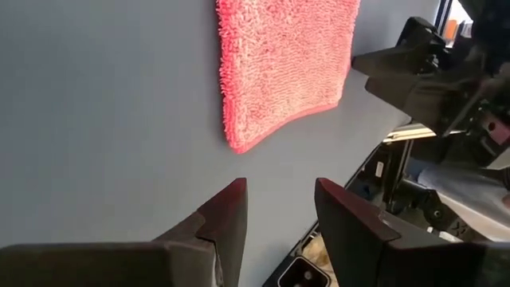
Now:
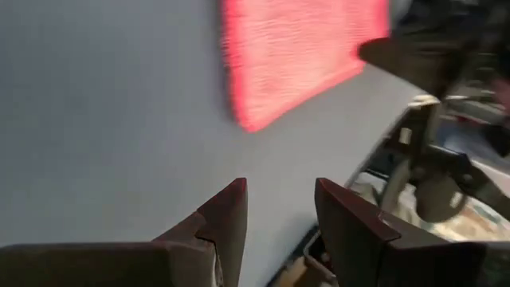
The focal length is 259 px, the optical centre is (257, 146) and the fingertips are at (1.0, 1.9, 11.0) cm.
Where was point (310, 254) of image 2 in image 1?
[282, 286]
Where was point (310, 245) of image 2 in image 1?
[282, 277]
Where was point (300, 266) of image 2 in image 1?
out of view
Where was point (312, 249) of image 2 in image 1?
[284, 281]
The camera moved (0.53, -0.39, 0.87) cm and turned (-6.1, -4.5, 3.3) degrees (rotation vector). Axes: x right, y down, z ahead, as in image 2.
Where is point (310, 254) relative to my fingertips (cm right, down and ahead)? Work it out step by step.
Same point in image 1: (282, 286)
Lens distortion: small
Corrected for the turn = (282, 286) rotated by (6.1, 4.5, -3.3) degrees = (308, 251)
Parallax in y = 251 − 254 = -3 px, too small to triangulate
Estimated depth ≈ 27.7 cm
Right of the camera ≈ 5.7 cm
Down from the camera ≈ 11.7 cm
From the fingertips = (right, down, depth) − fingertips = (5.7, 11.7, 27.7) − (1.0, 1.9, 11.0) = (4.7, 9.8, 16.7) cm
If I closed now, would that point be between the fingertips? no
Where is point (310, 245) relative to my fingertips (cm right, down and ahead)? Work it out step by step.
Same point in image 1: (282, 277)
Lens distortion: small
Corrected for the turn = (282, 277) rotated by (6.1, 4.5, -3.3) degrees = (308, 243)
Parallax in x = 308 − 310 = -2 px, too small to triangulate
Estimated depth ≈ 28.4 cm
Right of the camera = (x − centre x) × depth / focal length = (310 − 257) × 28.4 / 259 = 5.8 cm
Down from the camera = (y − centre y) × depth / focal length = (245 − 146) × 28.4 / 259 = 10.9 cm
From the fingertips = (right, down, depth) − fingertips = (5.8, 10.9, 28.4) − (1.0, 1.9, 11.0) = (4.8, 9.0, 17.4) cm
If I closed now, would that point be between the fingertips? no
